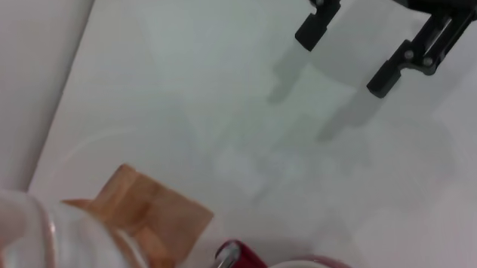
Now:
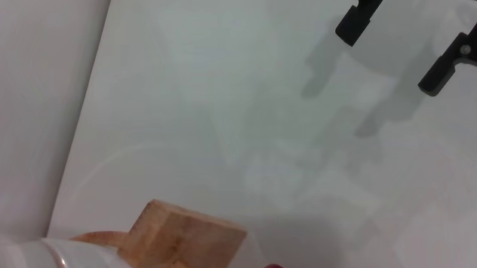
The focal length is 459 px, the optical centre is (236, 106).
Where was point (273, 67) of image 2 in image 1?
[244, 69]
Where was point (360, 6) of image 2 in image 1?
[318, 14]
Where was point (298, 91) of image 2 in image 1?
[265, 92]
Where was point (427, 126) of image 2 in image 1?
[380, 131]
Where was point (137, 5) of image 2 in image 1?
[122, 3]
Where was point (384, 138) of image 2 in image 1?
[340, 140]
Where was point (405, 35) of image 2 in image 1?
[367, 47]
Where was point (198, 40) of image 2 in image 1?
[176, 39]
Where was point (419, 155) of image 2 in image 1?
[370, 157]
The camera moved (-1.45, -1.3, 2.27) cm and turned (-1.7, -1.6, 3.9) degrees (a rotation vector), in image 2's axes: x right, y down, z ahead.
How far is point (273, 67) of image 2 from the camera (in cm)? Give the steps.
Same point in image 1: (244, 69)
Lens distortion: small
Without the rotation = (244, 69) rotated by (1.7, 1.6, -3.9) degrees = (254, 54)
Parallax in x = 254 − 273 = -19 px
Pixels from centre = 254 − 236 = 18 px
Depth = (focal length × move right − pixels from centre × move ahead) ÷ parallax = (459 × (-1.45) − 18 × 2.27) ÷ (-19) = (-665.55 − 40.86) ÷ (-19) = -706.41 ÷ (-19) = 37.2 cm
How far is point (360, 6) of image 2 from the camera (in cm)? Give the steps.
Same point in image 1: (318, 14)
Lens distortion: small
Without the rotation = (318, 14) rotated by (1.7, 1.6, -3.9) degrees = (325, -7)
Parallax in x = 325 − 360 = -35 px
Pixels from centre = 325 − 236 = 89 px
Depth = (focal length × move right − pixels from centre × move ahead) ÷ parallax = (459 × (-1.45) − 89 × 2.27) ÷ (-35) = (-665.55 − 202.03) ÷ (-35) = -867.58 ÷ (-35) = 24.8 cm
